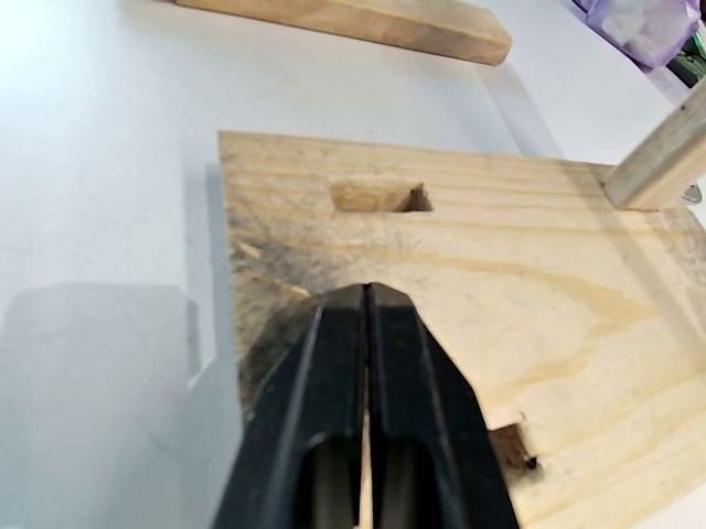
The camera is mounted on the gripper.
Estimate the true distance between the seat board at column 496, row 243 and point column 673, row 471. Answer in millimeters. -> 93
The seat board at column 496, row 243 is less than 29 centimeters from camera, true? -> Yep.
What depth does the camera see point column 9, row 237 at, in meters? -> 0.103
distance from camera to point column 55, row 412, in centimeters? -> 8.8
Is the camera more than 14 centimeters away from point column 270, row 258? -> Nope.
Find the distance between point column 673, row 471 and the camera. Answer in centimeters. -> 10.5
